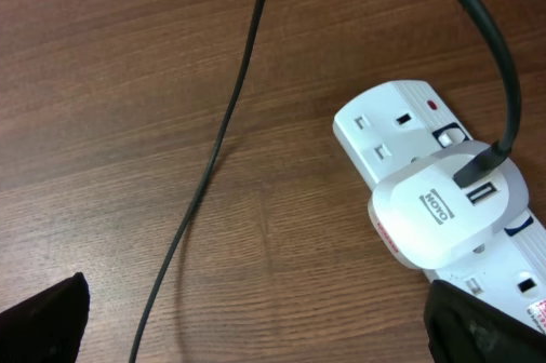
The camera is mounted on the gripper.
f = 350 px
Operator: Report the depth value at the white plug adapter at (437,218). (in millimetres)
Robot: 163
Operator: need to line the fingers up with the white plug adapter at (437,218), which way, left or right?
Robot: right
